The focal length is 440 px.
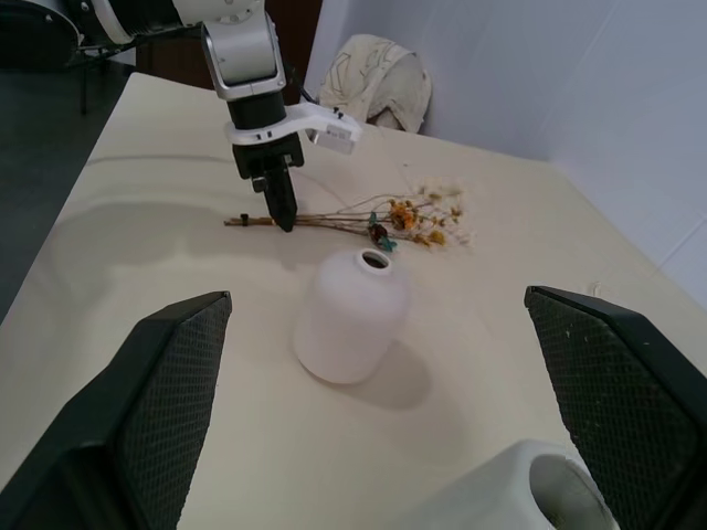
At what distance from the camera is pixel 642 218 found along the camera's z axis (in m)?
0.75

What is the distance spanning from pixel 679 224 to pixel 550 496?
717 mm

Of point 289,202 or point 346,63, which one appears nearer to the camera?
point 289,202

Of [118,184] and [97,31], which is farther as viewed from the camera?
[118,184]

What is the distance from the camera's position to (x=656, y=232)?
72.8 centimetres

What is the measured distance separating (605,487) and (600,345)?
0.03 m

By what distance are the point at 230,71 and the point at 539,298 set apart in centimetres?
31.5

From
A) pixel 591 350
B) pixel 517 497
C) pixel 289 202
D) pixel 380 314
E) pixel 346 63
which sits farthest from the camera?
pixel 346 63

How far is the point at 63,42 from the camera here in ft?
0.98

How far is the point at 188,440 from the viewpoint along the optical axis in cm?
7.6

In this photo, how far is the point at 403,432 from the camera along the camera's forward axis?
0.32 m

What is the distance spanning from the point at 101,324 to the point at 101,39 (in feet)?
0.68

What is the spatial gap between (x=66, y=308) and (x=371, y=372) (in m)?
0.24

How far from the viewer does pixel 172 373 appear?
7.0 cm

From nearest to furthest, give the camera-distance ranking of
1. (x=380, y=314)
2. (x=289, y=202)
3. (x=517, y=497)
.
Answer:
(x=517, y=497) < (x=380, y=314) < (x=289, y=202)

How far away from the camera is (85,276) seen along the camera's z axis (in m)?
0.34

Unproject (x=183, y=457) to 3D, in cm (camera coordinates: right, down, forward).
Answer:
(-2.8, 3.3, 7.4)

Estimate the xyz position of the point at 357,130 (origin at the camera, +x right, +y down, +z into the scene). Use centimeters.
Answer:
(0.9, -12.3, 40.7)

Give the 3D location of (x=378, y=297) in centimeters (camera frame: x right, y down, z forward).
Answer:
(2.0, 2.3, 29.0)

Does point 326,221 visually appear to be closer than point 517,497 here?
No

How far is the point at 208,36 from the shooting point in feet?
1.04

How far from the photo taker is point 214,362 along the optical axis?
3.64 inches

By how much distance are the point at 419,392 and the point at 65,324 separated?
0.27m
